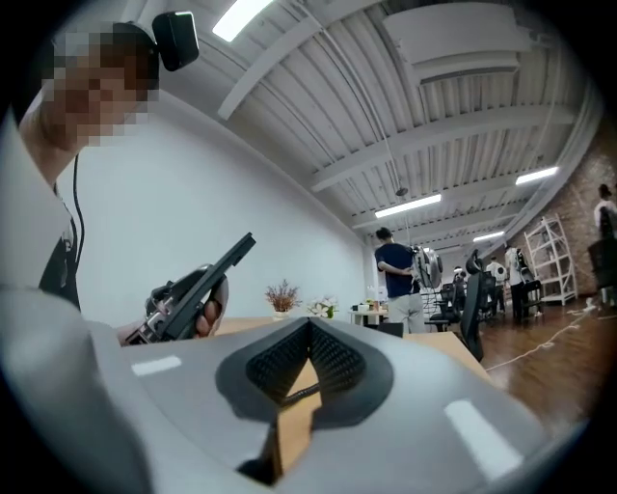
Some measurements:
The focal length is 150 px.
Query: Is the point seen at column 207, row 278 set back farther from the camera than the surface at column 402, row 160?
Result: No.
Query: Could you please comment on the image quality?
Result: The picture has strong fisheye distortion with dark corners, and the face on the left is pixelated.
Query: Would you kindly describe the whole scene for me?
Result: In the foreground is a pale gripper with black textured pads, and on the left a person with a pixelated face is near a hand holding a dark mechanical device. Behind them are a plain white wall, plants on a table, and a person in a dark top standing with their back to the camera. On the right, the room has a wooden floor, office chairs, a white shelving rack and a brick wall, under a white ceiling with beams and strip lights.
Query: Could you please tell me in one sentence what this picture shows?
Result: It is a wide-angle view over a pale gripper with black textured pads in an indoor workspace, with a person close by on the left and others in the background.
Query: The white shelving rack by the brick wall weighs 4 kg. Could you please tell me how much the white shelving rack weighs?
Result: It weighs 4 kg.
Query: Distance between the surface at column 254, row 219 and the point seen at column 207, row 278 please
Result: Roughly 1.50m.
